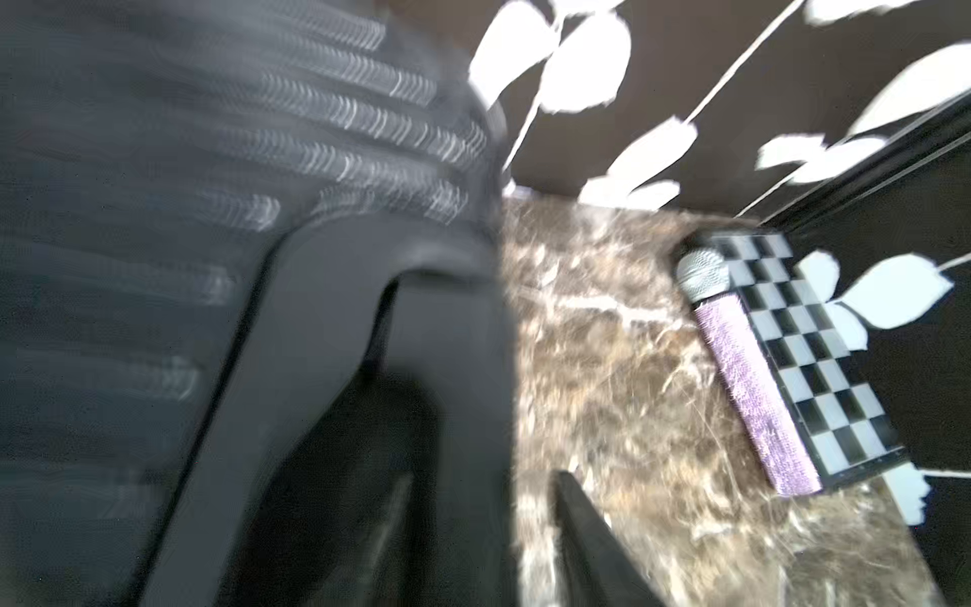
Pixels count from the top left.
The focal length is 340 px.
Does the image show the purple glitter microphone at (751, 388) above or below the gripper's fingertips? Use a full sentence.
The purple glitter microphone at (751, 388) appears above the gripper's fingertips in the image.

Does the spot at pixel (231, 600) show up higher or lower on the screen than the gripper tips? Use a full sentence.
In the photo, the spot at pixel (231, 600) appears lower than the gripper tips.

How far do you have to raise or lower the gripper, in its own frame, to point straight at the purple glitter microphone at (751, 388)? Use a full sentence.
The gripper's vertical error to the purple glitter microphone at (751, 388), expressed in its own frame, is 149 mm down.

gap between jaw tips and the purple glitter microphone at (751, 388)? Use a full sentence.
The separation between the fingertips and the purple glitter microphone at (751, 388) measures 380 mm.

